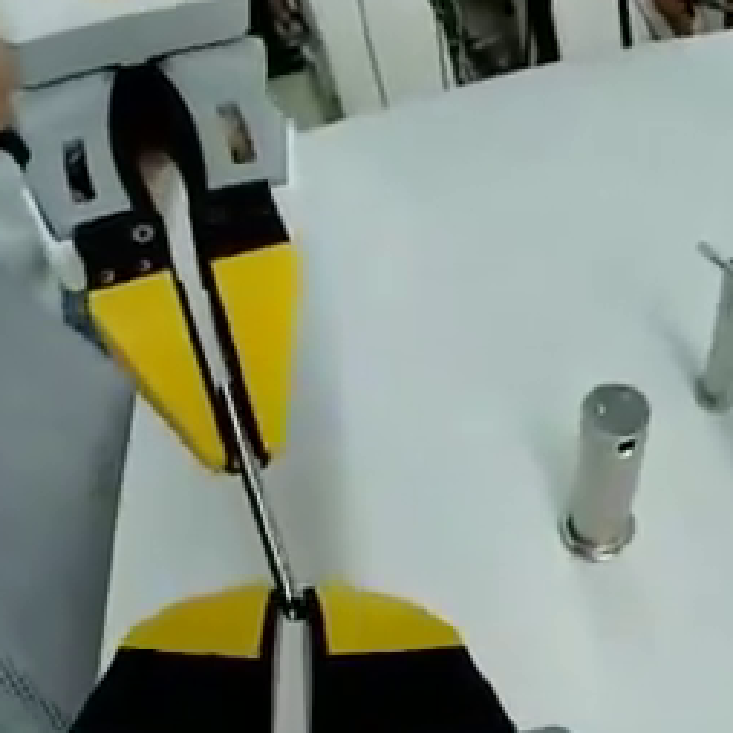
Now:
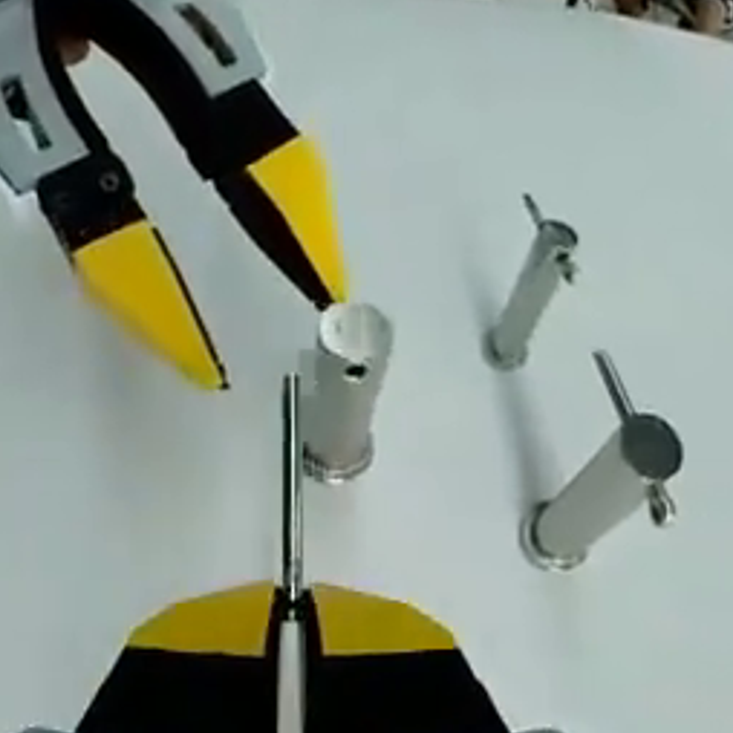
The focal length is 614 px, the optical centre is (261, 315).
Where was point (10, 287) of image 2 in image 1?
hidden
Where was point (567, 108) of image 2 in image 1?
[682, 144]
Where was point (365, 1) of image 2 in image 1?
[457, 103]
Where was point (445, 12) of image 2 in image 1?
[533, 90]
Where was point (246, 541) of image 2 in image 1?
[538, 638]
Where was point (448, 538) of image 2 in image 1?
[716, 578]
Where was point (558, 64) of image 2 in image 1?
[658, 105]
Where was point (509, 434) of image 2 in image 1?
out of view
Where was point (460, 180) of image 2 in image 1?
[620, 246]
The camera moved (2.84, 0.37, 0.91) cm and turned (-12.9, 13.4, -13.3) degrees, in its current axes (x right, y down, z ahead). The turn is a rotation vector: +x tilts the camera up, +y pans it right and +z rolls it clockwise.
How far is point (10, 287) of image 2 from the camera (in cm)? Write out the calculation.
Match in image 1: hidden, so can't triangulate
Depth ~ 24.8 cm
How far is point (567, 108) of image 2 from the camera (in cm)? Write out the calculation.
Match in image 1: (682, 144)
Lens distortion: too large to triangulate
Depth ~ 34.7 cm
